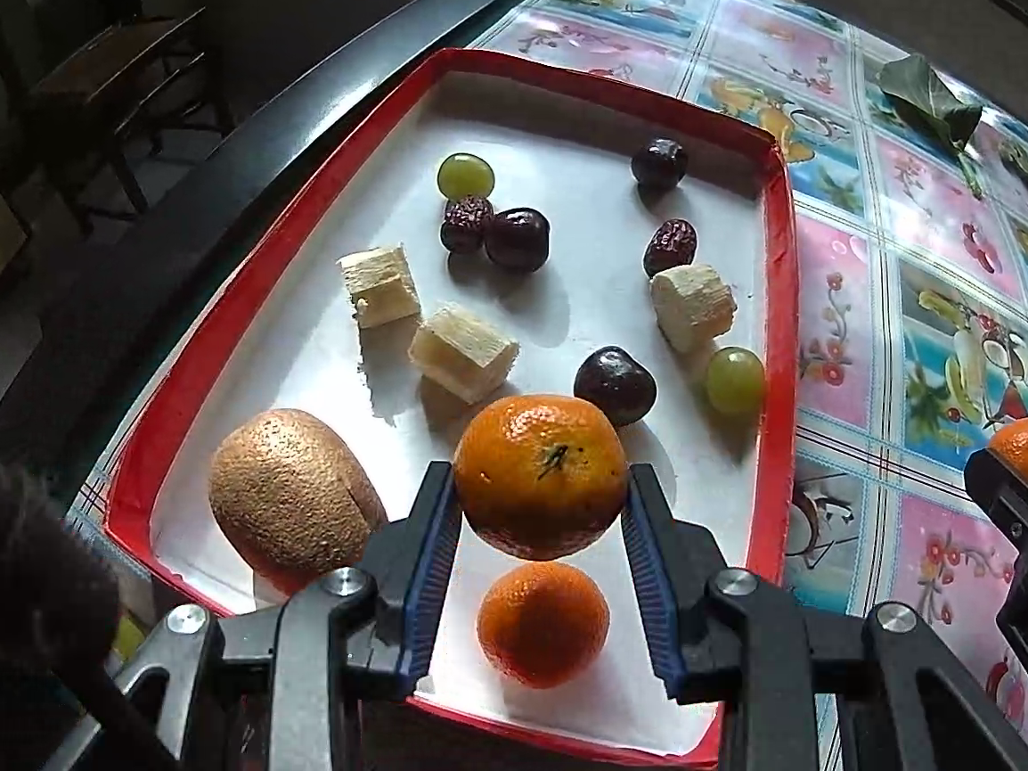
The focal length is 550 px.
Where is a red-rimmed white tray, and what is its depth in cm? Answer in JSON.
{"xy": [558, 137], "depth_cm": 29.0}
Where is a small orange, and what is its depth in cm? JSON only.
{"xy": [544, 616], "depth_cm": 12.8}
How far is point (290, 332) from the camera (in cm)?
20.5
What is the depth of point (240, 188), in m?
0.244
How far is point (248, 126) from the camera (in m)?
0.276
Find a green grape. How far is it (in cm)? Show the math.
Pixel: (465, 174)
Edge pixels: (436, 179), (493, 172)
Size in the image = √((493 − 436)² + (179 − 172)²) = 57 px
Real size ≈ 2.6 cm
Distance = focal length × real size ÷ size in the image = 550 × 2.6 ÷ 57 = 25.1 cm
